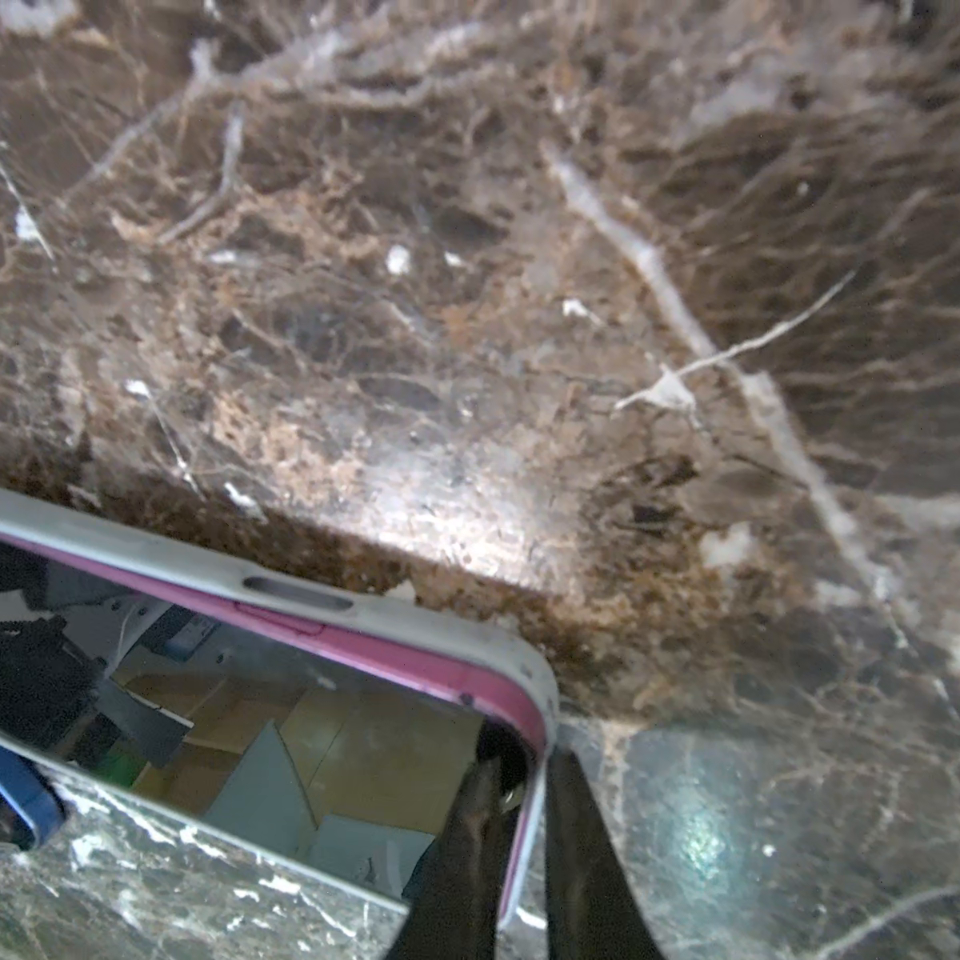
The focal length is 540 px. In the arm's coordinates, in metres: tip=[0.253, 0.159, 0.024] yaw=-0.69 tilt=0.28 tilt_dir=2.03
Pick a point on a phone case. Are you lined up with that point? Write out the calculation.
Phone case: at (463, 662)
Going straight down, the gripper lands at: (522, 770)
Offset right in the image ≈ -0.011 m
Offset up in the image ≈ 0.018 m
Image right, in the arm's axes = (cos(yaw), sin(yaw)) = (cos(-0.69), sin(-0.69)) = (0.771, -0.637)
Image up, in the arm's axes = (-sin(yaw), cos(yaw)) = (0.637, 0.771)
Move = offset right × image right + offset up × image up = -0.011 × (0.771, -0.637) + 0.018 × (0.637, 0.771) = (0.003, 0.021) m
Target = tip + move = (0.253, 0.159) + (0.003, 0.021) = (0.256, 0.180) m
Length of the move = √(0.003² + 0.021²) = 0.021 m
Lined up (within 0.02 m)? 0.021 ≥ 0.02, so no
